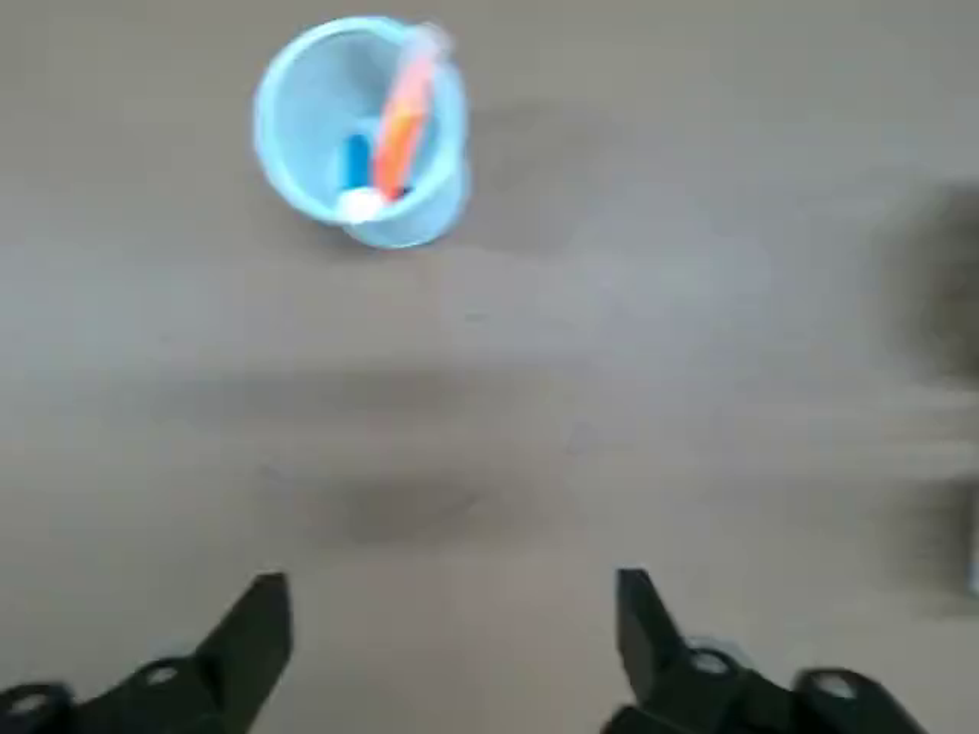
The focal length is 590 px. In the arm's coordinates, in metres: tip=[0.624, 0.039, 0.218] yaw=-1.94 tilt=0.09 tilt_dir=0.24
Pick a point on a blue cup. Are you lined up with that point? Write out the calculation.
Blue cup: pixel (321, 95)
Where the gripper would land: (496, 444)
Gap right in the picture ~ -0.081 m
Gap up in the picture ~ 0.184 m
Picture right, in the arm's axes = (cos(yaw), sin(yaw)) = (cos(-1.94), sin(-1.94)) = (-0.361, -0.933)
Picture up, in the arm's axes = (-sin(yaw), cos(yaw)) = (0.933, -0.361)
Move = gap right * picture right + gap up * picture up = -0.081 * (-0.361, -0.933) + 0.184 * (0.933, -0.361) = (0.201, 0.009) m
Goal = tip + move = (0.624, 0.039) + (0.201, 0.009) = (0.825, 0.048) m
Length of the move = sqrt(0.201**2 + 0.009**2) = 0.201 m
Lined up (within 0.02 m)? 0.201 >= 0.02, so no
